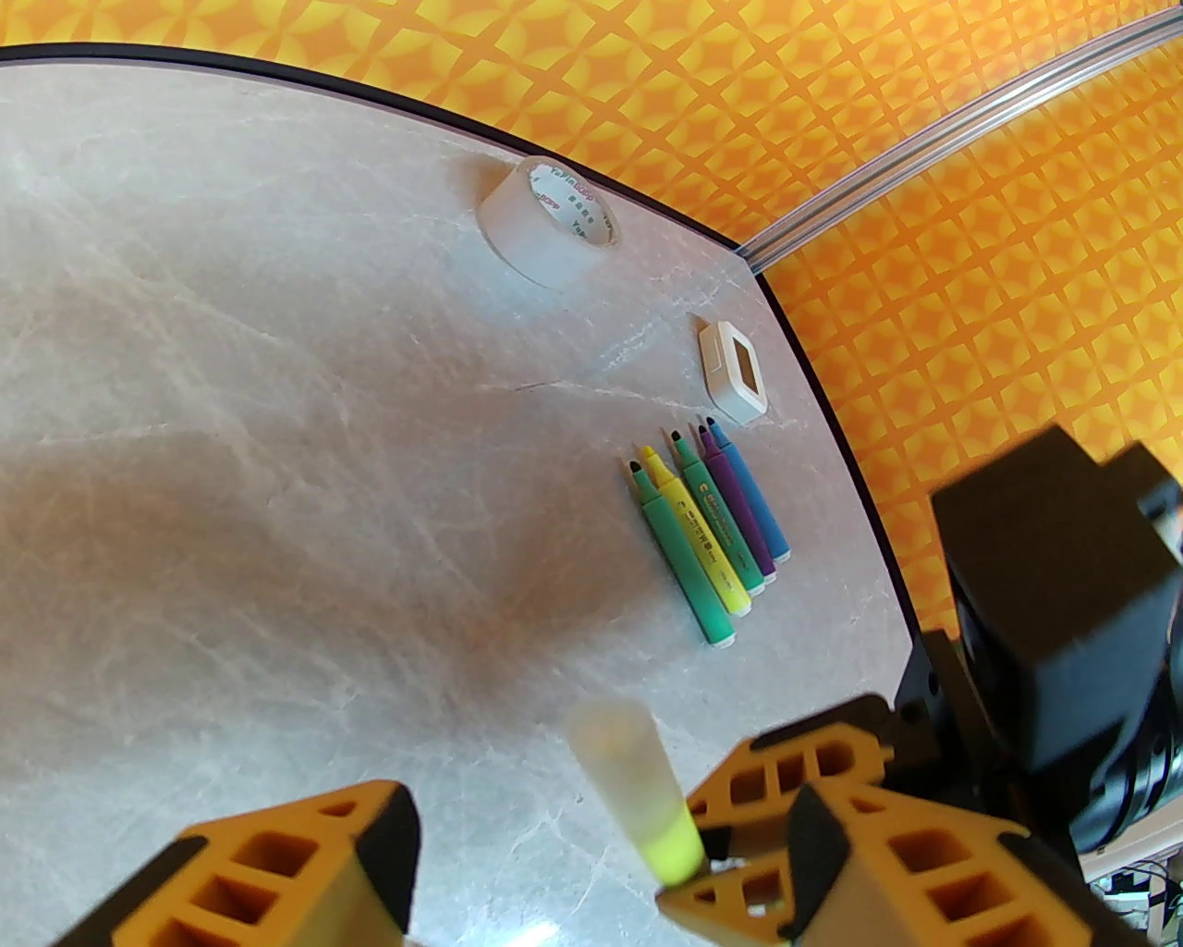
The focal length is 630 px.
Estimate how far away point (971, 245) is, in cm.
61.8
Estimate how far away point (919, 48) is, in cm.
45.0
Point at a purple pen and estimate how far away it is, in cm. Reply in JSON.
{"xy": [721, 468], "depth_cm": 43.3}
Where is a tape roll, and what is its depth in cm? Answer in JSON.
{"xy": [543, 218], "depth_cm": 34.8}
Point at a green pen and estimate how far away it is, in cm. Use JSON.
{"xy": [700, 593], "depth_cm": 35.7}
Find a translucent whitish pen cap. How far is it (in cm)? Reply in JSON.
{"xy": [659, 804], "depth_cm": 11.0}
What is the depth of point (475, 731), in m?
0.23
